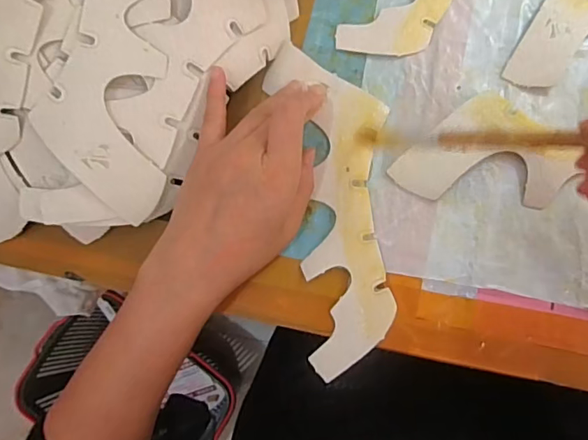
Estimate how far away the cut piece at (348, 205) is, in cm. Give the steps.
Edges: (287, 44), (343, 373)
Real span ≈ 23.1 cm
Span in pixels = √((343 − 287)² + (373 − 44)²) = 334 px
Focal length ≈ 490 px
Distance from the camera = focal length × real span / span in pixels = 490 × 23.1 / 334 = 33.9 cm
